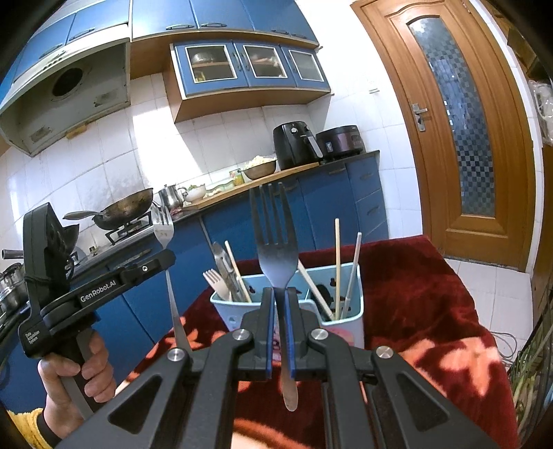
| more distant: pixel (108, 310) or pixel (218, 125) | Pixel (218, 125) |
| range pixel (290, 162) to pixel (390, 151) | 708 mm |
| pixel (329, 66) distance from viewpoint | 1162 mm |
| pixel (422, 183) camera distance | 1103 mm |
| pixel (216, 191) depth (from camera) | 986 mm |
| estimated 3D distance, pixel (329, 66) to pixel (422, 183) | 1087 mm |
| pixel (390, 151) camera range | 1195 mm |
